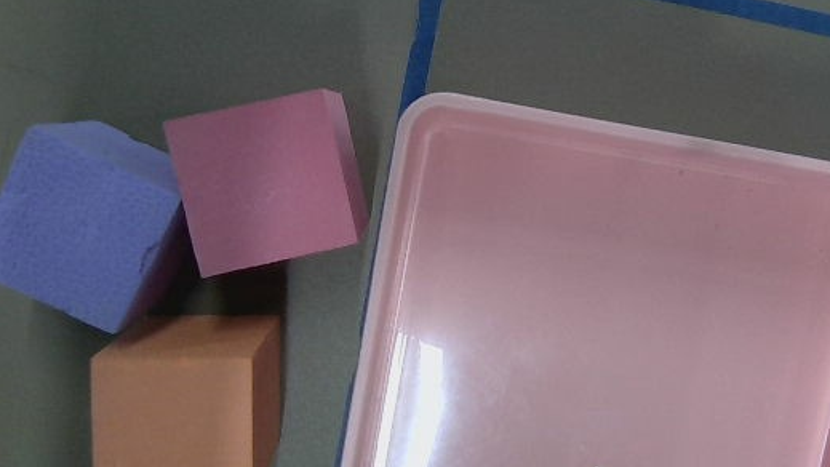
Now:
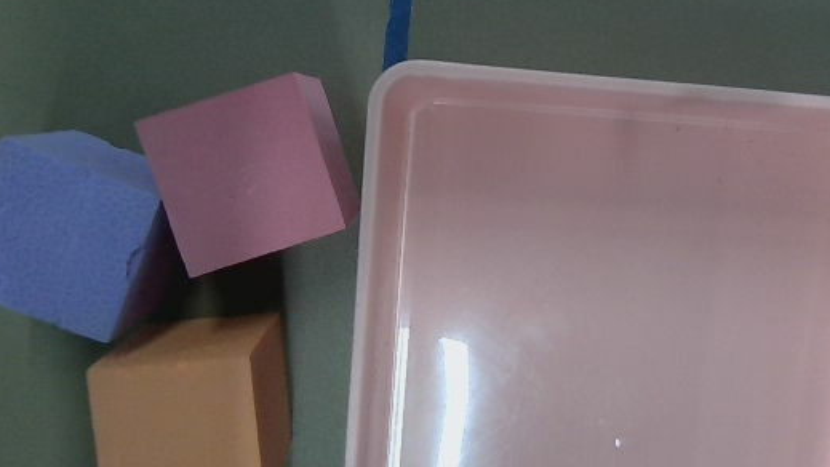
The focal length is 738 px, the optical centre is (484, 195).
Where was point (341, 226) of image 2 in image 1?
[353, 240]
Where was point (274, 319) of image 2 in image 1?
[274, 322]
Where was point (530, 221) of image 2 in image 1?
[531, 249]
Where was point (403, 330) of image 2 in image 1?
[400, 344]
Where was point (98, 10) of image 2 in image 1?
[132, 7]
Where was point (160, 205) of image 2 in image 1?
[180, 205]
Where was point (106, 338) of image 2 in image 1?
[113, 328]
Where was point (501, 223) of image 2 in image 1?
[503, 248]
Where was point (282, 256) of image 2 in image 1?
[289, 262]
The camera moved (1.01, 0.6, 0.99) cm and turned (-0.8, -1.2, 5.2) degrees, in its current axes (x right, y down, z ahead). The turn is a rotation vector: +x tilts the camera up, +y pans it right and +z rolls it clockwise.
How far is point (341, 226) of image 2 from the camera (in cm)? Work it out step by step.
Same point in image 1: (353, 240)
Lens distortion: small
With the camera's turn undone = (353, 240) rotated by (0.8, 1.2, -5.2) degrees = (373, 240)
Disparity in x = 373 - 341 = 32 px
Pixels from centre = 373 - 484 = -111 px
Depth = (focal length × move right - pixels from centre × move ahead) / disparity = (738 × 1.01 - (-111) × 0.99) / 32 = (745.38 - (-109.89)) / 32 = 855.27 / 32 = 26.7 cm
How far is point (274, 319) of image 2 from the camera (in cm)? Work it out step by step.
Same point in image 1: (274, 322)
Lens distortion: small
With the camera's turn undone = (274, 322) rotated by (0.8, 1.2, -5.2) degrees = (303, 328)
Disparity in x = 303 - 274 = 29 px
Pixels from centre = 303 - 484 = -181 px
Depth = (focal length × move right - pixels from centre × move ahead) / disparity = (738 × 1.01 - (-181) × 0.99) / 29 = (745.38 - (-179.19)) / 29 = 924.57 / 29 = 31.9 cm
